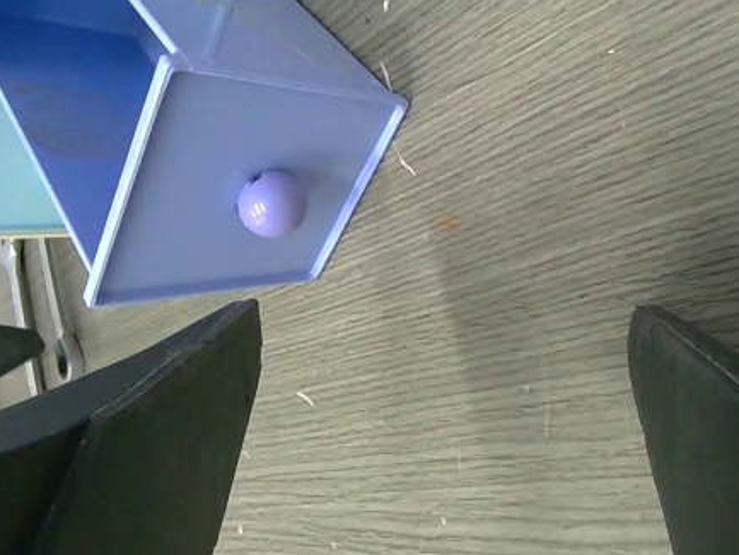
Suppose the purple knob @ (x=273, y=204) and the silver wrench @ (x=69, y=350) traded spots. Would the purple knob @ (x=273, y=204) then be nearer the camera than the silver wrench @ (x=69, y=350)?
Answer: No
From which side should air be blown at the silver wrench @ (x=69, y=350) to move it toward the photo's middle, right or left?
Answer: Left
In pixel coordinates, is x of the silver wrench @ (x=69, y=350) minus x of the purple knob @ (x=273, y=204) negative or positive?
Answer: Negative
Suppose a person claims the silver wrench @ (x=69, y=350) is closer to the lens than the purple knob @ (x=273, y=204). Is that person right or wrong?
Answer: Wrong
